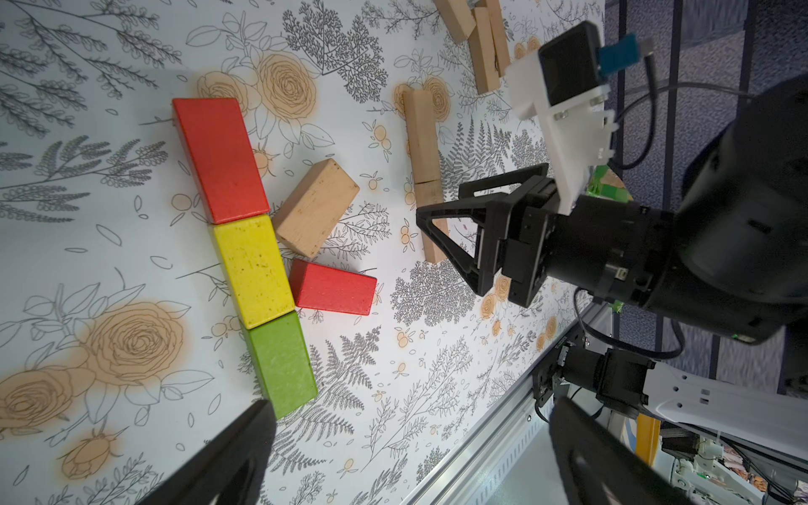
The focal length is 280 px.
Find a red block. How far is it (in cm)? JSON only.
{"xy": [208, 120], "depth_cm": 14.6}
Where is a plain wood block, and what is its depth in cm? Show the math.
Location: (315, 205)
Opposite edges: (287, 246), (342, 169)
Size in pixels = √((342 - 287)² + (246 - 169)²) = 95 px
True size ≈ 6.1 cm
Depth = focal length × true size / size in pixels = 280 × 6.1 / 95 = 18.0 cm
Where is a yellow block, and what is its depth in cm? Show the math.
Location: (245, 237)
Opposite edges: (239, 220), (269, 320)
Size in pixels = √((269 - 239)² + (320 - 220)²) = 104 px
True size ≈ 5.8 cm
Depth = focal length × true size / size in pixels = 280 × 5.8 / 104 = 15.6 cm
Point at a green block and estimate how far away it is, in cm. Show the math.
Location: (276, 344)
Opposite edges: (269, 321), (296, 408)
Size in pixels = √((296 - 269)² + (408 - 321)²) = 91 px
True size ≈ 5.9 cm
Depth = focal length × true size / size in pixels = 280 × 5.9 / 91 = 18.2 cm
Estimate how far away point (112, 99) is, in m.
0.144
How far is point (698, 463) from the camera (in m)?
0.996
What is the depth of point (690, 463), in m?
1.016
